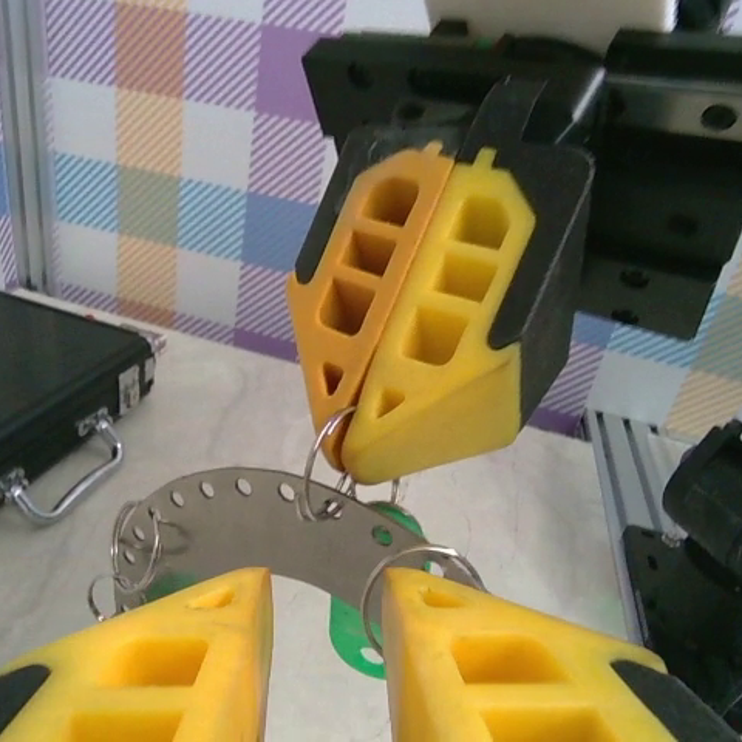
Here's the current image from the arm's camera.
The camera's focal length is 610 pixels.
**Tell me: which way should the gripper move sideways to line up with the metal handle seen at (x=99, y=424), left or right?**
left

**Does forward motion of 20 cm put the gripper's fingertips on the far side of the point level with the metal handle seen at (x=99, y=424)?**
No.

